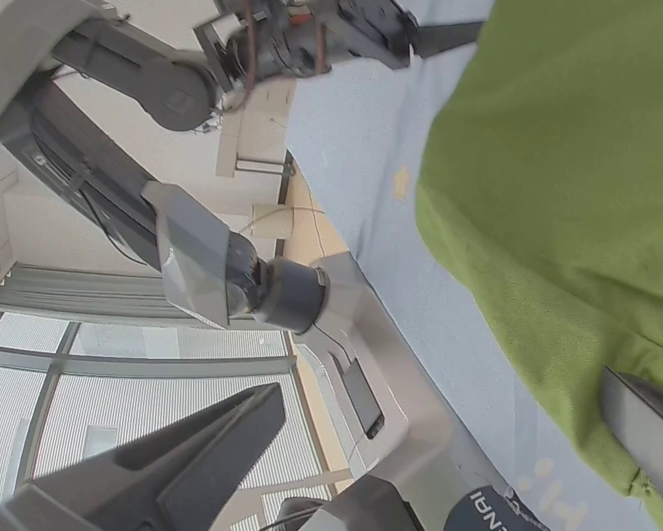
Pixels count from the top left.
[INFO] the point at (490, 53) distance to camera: 15.9 cm
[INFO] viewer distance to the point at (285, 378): 312.4 cm
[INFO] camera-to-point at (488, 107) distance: 15.8 cm
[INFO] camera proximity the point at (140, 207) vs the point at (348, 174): the point at (140, 207)
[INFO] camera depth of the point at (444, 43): 21.5 cm
